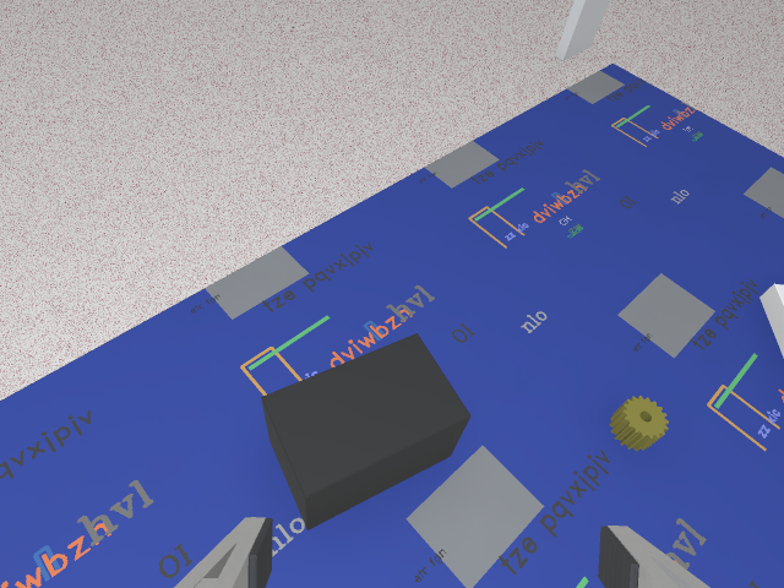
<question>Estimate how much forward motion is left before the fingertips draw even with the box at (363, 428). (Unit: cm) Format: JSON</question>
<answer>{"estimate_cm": 18.5}</answer>
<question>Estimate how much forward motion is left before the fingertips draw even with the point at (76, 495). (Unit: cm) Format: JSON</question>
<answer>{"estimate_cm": 20.9}</answer>
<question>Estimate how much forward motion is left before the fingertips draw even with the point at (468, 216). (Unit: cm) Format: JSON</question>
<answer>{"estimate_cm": 39.9}</answer>
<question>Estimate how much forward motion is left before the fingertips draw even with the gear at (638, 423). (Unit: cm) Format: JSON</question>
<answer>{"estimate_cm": 24.9}</answer>
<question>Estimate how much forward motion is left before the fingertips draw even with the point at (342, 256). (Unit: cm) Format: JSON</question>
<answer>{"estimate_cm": 35.2}</answer>
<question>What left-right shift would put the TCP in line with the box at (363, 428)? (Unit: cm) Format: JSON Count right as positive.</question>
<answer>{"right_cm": -2.3}</answer>
